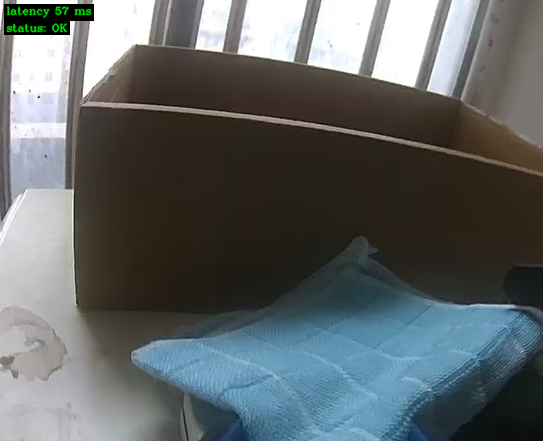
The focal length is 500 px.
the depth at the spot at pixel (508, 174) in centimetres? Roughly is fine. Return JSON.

{"estimate_cm": 28}

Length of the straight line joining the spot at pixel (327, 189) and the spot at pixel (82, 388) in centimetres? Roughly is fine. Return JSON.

{"estimate_cm": 17}

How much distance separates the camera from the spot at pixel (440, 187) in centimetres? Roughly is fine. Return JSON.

{"estimate_cm": 28}

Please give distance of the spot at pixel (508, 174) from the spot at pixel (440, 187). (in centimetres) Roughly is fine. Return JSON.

{"estimate_cm": 5}

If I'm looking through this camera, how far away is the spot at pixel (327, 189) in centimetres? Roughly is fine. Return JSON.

{"estimate_cm": 28}

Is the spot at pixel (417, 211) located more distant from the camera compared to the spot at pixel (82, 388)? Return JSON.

{"estimate": true}

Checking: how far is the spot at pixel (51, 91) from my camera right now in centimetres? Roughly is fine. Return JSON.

{"estimate_cm": 80}

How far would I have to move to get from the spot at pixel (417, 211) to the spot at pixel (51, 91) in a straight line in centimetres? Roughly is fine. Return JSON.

{"estimate_cm": 73}

